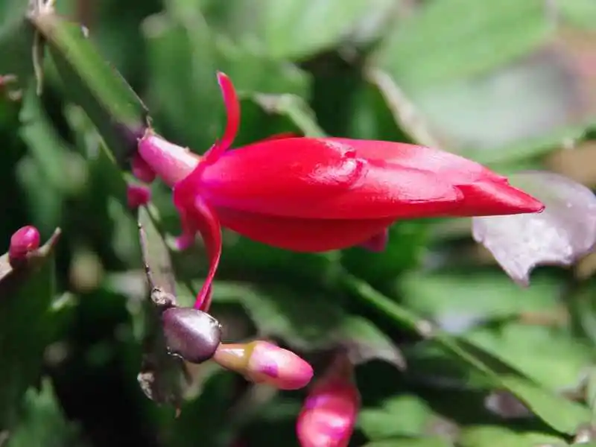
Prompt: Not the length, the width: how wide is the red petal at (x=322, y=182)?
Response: 1 cm.

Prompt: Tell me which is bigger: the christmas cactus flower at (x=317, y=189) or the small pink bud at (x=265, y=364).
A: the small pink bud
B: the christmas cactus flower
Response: B

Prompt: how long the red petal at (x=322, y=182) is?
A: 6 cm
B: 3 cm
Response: B

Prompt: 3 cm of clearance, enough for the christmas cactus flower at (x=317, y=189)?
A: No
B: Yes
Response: B

